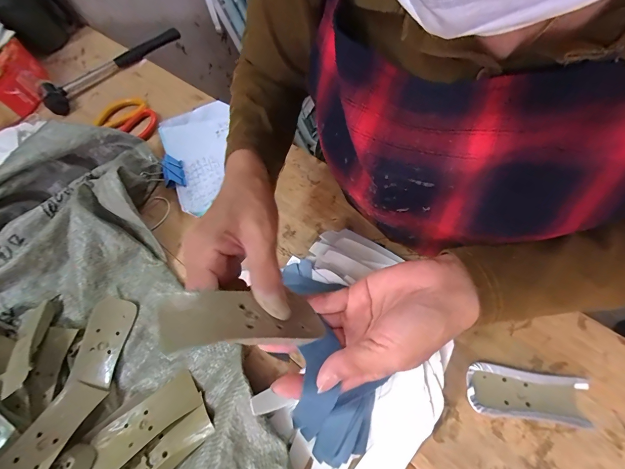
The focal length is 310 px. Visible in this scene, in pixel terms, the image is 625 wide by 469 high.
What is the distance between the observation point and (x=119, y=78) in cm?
57.4

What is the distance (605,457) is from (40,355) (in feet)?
1.901

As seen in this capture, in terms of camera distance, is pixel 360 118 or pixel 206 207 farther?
pixel 206 207

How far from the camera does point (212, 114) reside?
1.657 feet

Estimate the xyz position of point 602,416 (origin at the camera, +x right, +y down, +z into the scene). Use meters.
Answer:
(0.280, 0.176, 0.296)

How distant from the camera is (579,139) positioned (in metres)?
0.164

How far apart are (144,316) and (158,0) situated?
0.759 meters

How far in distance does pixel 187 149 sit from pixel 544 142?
1.497ft

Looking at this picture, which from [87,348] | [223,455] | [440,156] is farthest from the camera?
[87,348]

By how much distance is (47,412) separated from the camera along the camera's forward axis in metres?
0.299

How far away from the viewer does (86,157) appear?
44.9 centimetres

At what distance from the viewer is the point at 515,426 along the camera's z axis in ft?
0.978

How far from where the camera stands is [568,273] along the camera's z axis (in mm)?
216

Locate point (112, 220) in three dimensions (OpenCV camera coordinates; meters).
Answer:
(-0.261, -0.018, 0.397)

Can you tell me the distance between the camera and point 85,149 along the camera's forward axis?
1.419ft

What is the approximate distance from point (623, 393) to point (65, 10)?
1.057 meters

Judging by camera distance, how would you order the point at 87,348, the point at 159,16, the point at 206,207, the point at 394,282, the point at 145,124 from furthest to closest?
the point at 159,16 → the point at 145,124 → the point at 206,207 → the point at 87,348 → the point at 394,282

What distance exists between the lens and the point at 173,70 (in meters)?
0.827

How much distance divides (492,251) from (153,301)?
365 millimetres

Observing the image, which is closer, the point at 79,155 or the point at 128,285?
the point at 128,285

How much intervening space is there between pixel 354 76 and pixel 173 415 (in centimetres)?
34.3

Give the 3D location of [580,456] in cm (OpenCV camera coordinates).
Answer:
(24.9, 20.7, 28.4)

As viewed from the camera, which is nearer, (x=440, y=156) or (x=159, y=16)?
(x=440, y=156)
